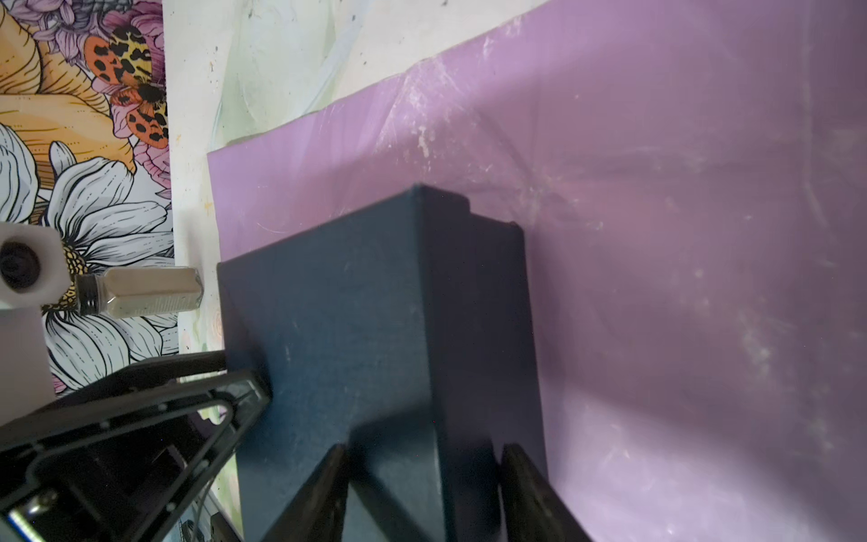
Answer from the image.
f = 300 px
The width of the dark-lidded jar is 52 millimetres.
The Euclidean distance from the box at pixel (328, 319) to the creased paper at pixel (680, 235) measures 118 millimetres.
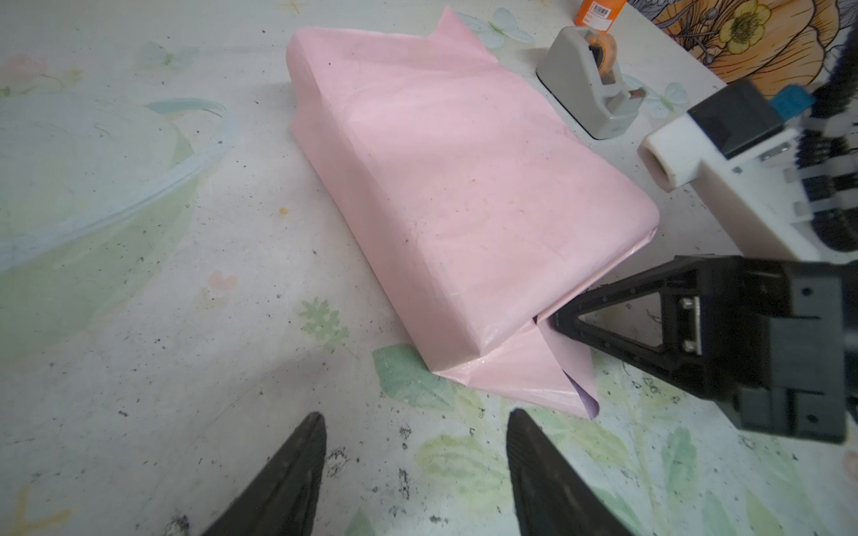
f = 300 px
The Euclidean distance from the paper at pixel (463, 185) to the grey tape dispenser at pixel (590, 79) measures 265 millimetres.
